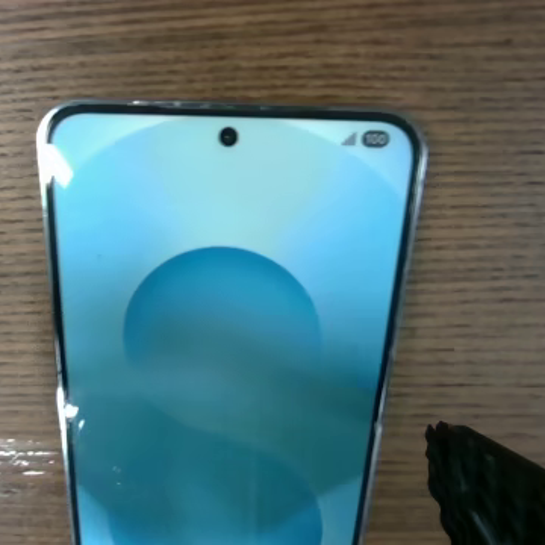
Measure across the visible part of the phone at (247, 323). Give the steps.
True size ≈ 7.3 cm
Endpoints: (55, 323), (397, 323)
Size in pixels = 397 - 55 = 342 px
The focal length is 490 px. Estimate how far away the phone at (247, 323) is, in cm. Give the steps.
Distance = focal length × true size / size in pixels = 490 × 7.3 / 342 = 10.5 cm
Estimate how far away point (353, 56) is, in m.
0.09
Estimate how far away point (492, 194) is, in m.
0.10
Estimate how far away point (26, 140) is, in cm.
10.1
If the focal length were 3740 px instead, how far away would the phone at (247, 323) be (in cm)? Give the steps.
Distance = focal length × true size / size in pixels = 3740 × 7.3 / 342 = 79.8 cm
